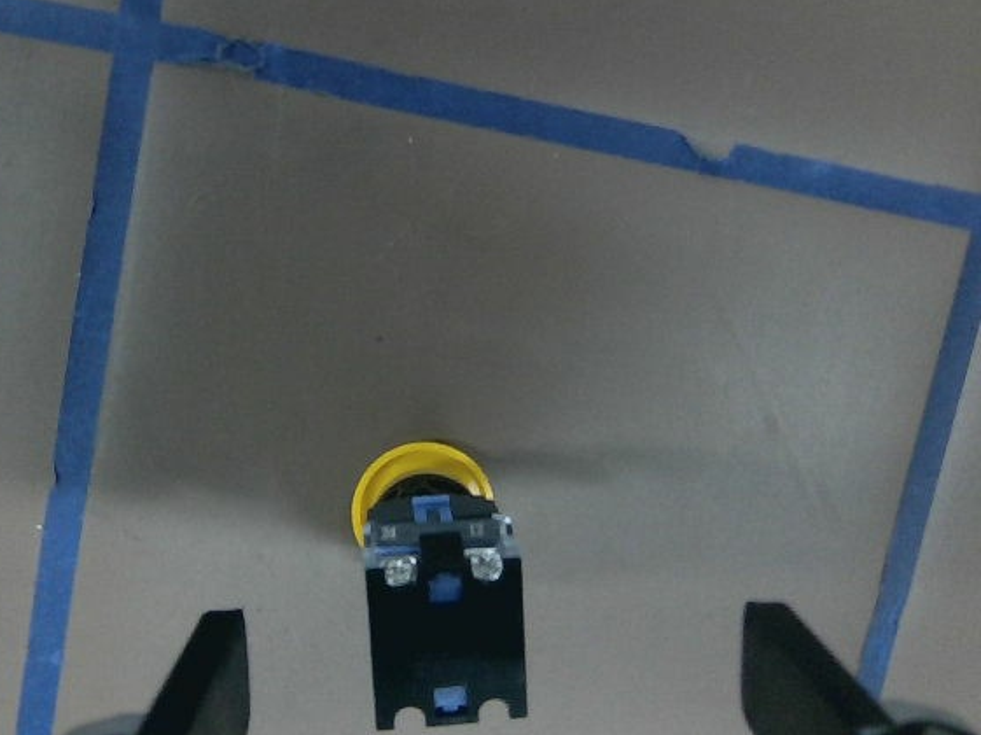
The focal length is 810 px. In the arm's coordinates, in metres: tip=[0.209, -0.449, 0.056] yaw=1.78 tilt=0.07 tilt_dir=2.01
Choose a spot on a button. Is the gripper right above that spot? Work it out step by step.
Button: at (439, 611)
Going straight down, the gripper lands at: (489, 623)
Error right in the image ≈ -0.010 m
Error up in the image ≈ 0.005 m
Image right, in the arm's axes = (cos(yaw), sin(yaw)) = (cos(1.78), sin(1.78)) = (-0.208, 0.978)
Image up, in the arm's axes = (-sin(yaw), cos(yaw)) = (-0.978, -0.208)
Move = error right · image right + error up · image up = -0.010 · (-0.208, 0.978) + 0.005 · (-0.978, -0.208) = (-0.003, -0.011) m
Target = tip + move = (0.209, -0.449) + (-0.003, -0.011) = (0.206, -0.460) m
Length of the move = √((-0.003)² + (-0.011)²) = 0.011 m
Lined up (within 0.02 m)? 0.011 < 0.02, so yes
